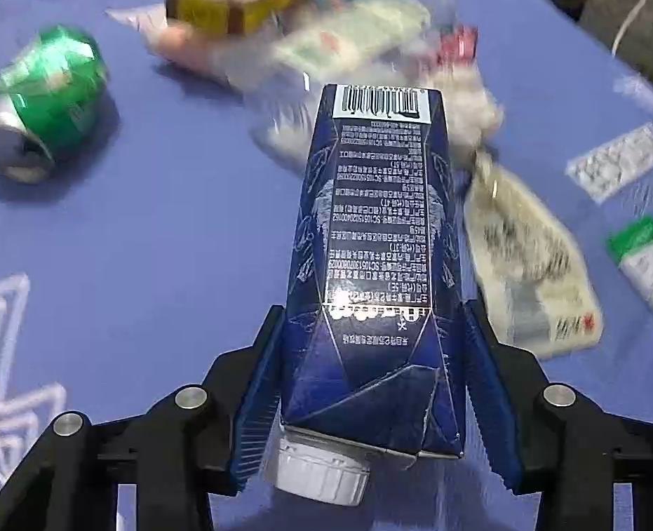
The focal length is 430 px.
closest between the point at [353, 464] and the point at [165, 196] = point at [353, 464]
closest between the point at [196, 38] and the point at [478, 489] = point at [478, 489]
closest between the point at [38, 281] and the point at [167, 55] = point at [38, 281]
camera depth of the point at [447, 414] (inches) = 3.7
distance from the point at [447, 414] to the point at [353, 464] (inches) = 1.0
